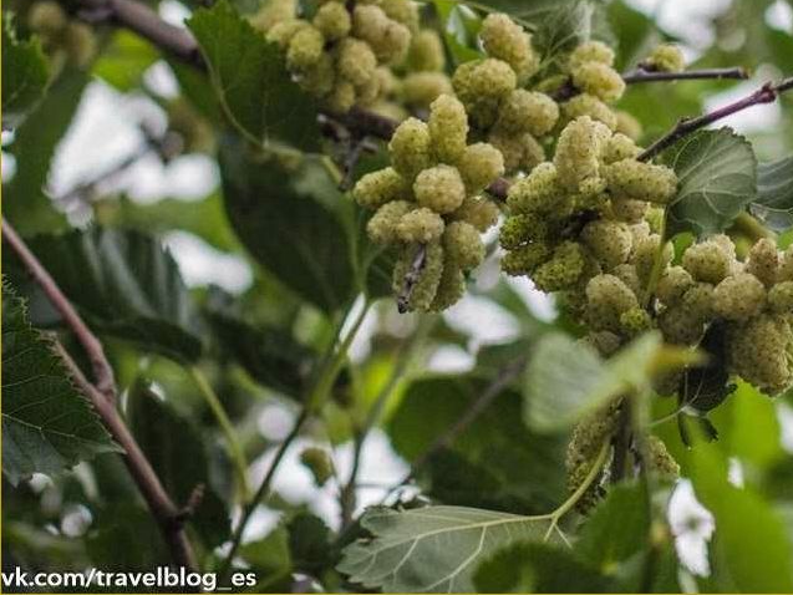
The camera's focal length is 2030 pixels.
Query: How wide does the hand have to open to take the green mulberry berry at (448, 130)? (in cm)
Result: about 1.0 centimeters
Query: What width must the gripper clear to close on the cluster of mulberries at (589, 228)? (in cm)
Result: about 4.3 centimeters
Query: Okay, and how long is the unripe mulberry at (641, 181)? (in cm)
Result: about 1.8 centimeters
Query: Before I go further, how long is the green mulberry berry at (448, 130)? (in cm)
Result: about 1.7 centimeters
